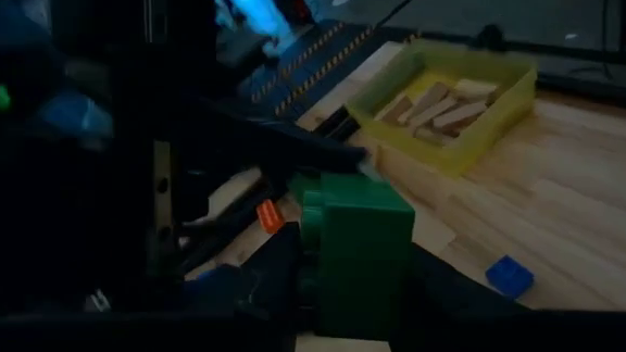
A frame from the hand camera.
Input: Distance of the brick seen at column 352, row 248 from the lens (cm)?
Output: 8.0 cm
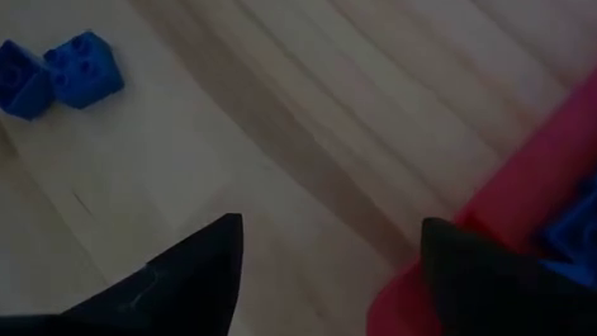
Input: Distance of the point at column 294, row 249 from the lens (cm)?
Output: 21.8 cm
